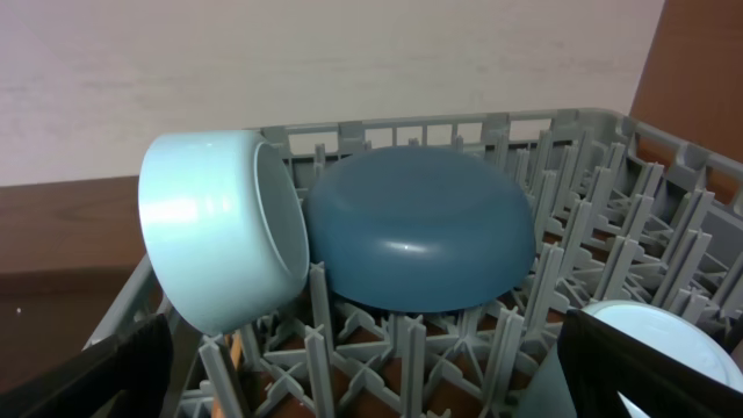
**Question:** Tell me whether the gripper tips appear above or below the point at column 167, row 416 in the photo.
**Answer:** above

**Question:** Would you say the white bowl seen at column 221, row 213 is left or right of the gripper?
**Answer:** left

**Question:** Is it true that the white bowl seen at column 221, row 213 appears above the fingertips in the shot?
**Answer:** yes

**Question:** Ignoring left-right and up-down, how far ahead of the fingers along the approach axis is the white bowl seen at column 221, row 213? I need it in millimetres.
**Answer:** 77 millimetres

